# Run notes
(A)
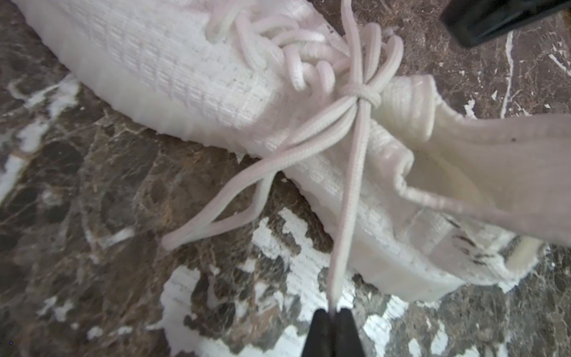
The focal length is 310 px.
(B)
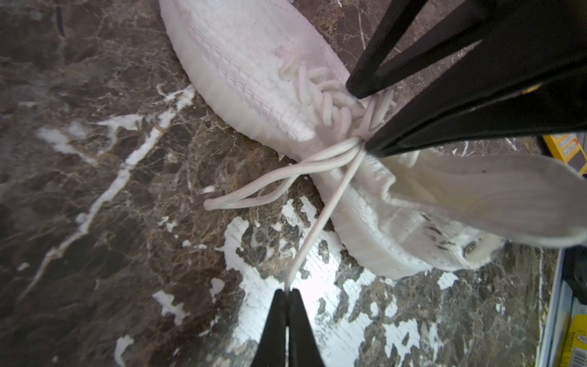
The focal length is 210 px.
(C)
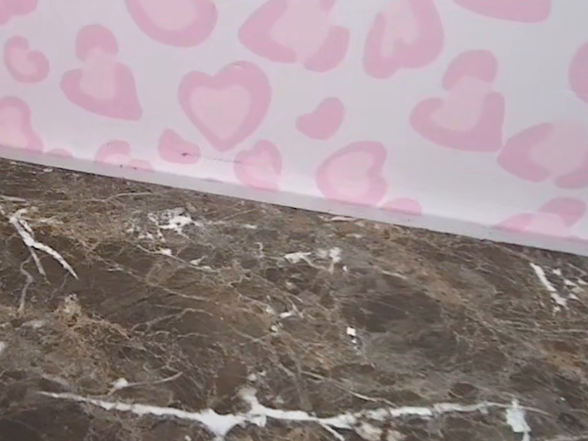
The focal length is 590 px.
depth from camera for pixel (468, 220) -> 555 millimetres
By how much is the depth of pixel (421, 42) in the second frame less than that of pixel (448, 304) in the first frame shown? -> 69 millimetres
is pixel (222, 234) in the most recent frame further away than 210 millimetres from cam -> Yep
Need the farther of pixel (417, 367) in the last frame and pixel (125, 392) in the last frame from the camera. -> Pixel (417, 367) in the last frame
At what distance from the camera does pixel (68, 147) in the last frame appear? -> 502 millimetres
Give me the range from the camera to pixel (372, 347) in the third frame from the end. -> 153 millimetres
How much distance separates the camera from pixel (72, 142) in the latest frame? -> 499 millimetres
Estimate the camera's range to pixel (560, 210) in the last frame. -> 561 millimetres
